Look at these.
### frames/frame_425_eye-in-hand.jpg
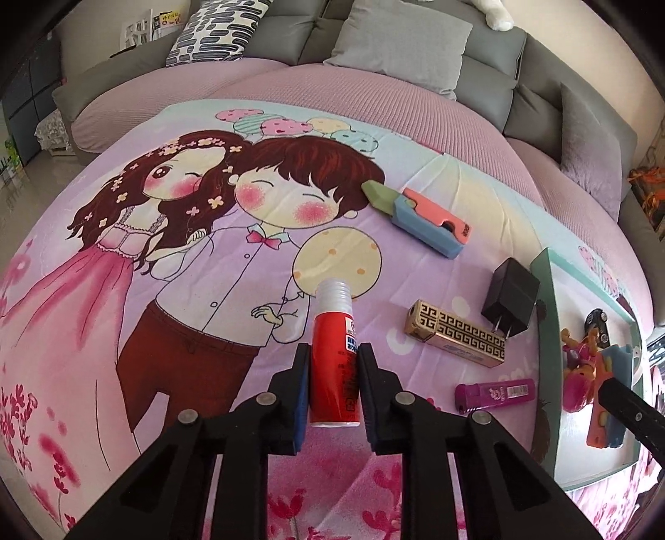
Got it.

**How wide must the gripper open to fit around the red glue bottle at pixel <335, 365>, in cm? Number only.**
2.0

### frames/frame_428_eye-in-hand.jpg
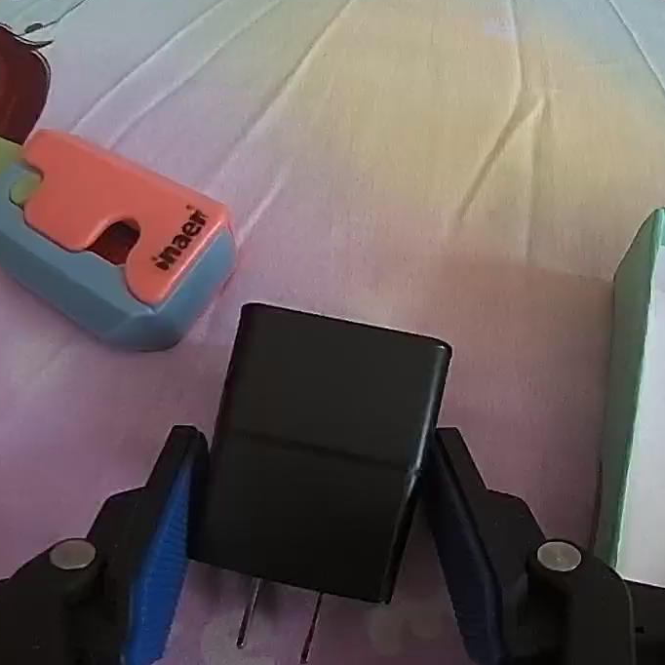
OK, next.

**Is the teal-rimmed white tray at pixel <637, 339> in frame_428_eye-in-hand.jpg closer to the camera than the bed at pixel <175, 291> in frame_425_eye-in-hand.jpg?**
Yes

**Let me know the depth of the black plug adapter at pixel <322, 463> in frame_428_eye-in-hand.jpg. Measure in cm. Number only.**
10.5

